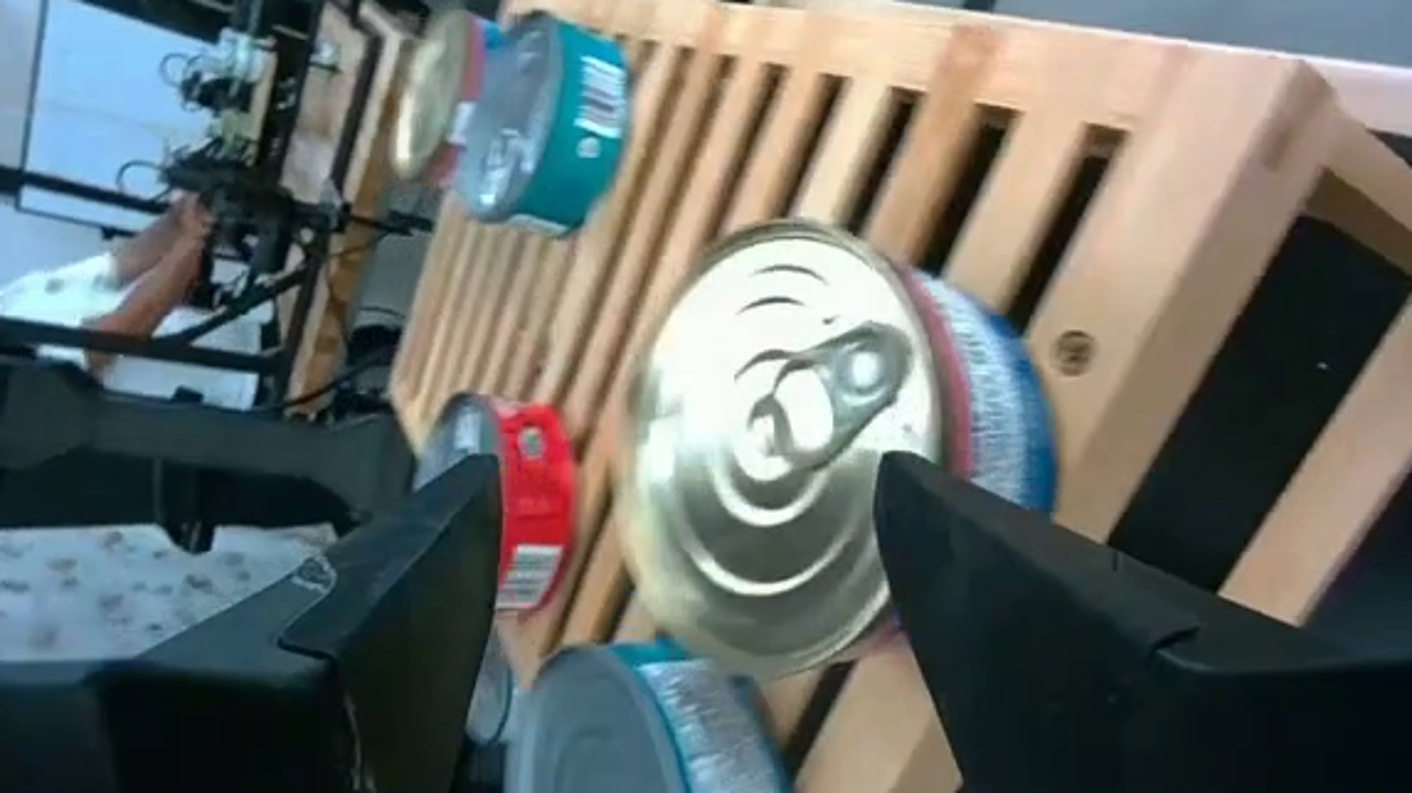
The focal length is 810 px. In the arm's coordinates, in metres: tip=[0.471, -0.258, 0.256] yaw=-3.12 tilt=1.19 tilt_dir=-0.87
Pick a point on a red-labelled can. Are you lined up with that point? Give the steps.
Red-labelled can: pixel (496, 427)
Spot straight below the gripper: (1400, 621)
Offset right in the image ≈ -0.165 m
Offset up in the image ≈ 0.070 m
Image right, in the arm's axes = (cos(yaw), sin(yaw)) = (cos(-3.12), sin(-3.12)) = (-1.000, -0.022)
Image up, in the arm's axes = (-sin(yaw), cos(yaw)) = (0.022, -1.000)
Move = offset right × image right + offset up × image up = -0.165 × (-1.000, -0.022) + 0.070 × (0.022, -1.000) = (0.167, -0.066) m
Goal = tip + move = (0.471, -0.258) + (0.167, -0.066) = (0.638, -0.324) m
Length of the move = √(0.167² + (-0.066)²) = 0.180 m
Lined up (within 0.02 m)? 0.180 ≥ 0.02, so no
